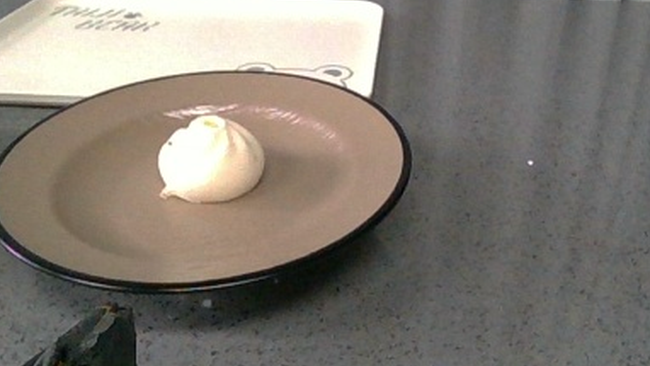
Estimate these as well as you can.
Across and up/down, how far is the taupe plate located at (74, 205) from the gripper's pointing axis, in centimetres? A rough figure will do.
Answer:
15 centimetres left; 13 centimetres down.
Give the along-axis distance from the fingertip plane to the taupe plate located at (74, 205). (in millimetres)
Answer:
~227 millimetres.
